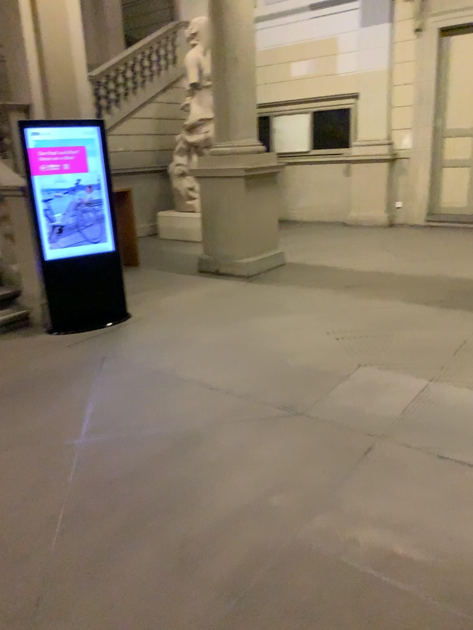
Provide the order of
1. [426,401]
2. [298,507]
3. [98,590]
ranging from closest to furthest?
[98,590] < [298,507] < [426,401]

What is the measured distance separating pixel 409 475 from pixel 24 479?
185 cm

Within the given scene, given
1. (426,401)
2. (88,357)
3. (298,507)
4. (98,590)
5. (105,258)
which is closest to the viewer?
(98,590)

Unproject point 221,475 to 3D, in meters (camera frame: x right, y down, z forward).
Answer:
(-0.07, 0.81, 2.53)

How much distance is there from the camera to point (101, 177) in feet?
15.8

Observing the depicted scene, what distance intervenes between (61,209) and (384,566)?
12.7ft

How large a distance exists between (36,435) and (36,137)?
267cm

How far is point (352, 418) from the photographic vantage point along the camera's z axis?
3.00 m

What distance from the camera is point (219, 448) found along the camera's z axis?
2.76 meters

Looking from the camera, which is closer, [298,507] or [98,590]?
[98,590]

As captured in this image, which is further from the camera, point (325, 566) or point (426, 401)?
point (426, 401)

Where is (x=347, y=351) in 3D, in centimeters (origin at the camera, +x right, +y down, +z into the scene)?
(85, 33, 399)

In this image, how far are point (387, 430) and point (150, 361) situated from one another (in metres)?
1.87

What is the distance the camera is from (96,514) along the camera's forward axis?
2.29 metres

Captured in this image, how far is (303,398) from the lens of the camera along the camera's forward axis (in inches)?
129

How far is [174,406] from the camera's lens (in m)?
3.24

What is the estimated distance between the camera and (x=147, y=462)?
2658 millimetres

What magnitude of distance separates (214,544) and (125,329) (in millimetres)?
2920

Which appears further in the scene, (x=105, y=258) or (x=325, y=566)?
(x=105, y=258)

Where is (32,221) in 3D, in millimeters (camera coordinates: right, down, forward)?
(-1829, -779, 4699)

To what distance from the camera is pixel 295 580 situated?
1.88 metres

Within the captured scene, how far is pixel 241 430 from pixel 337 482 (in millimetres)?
673

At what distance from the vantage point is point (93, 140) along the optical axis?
15.5ft
